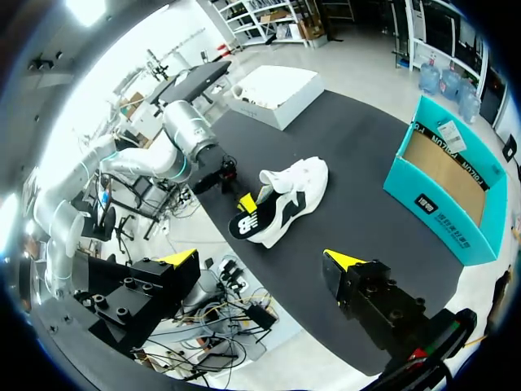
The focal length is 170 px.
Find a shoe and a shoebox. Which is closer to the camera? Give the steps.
Shoe: at (291, 193), depth ≈ 39.8 cm
Shoebox: at (272, 95), depth ≈ 57.8 cm
Compare the depths: 39.8 < 57.8
Closer to the camera: shoe
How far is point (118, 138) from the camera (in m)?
2.928
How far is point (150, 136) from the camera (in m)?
3.021
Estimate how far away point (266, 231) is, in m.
0.399
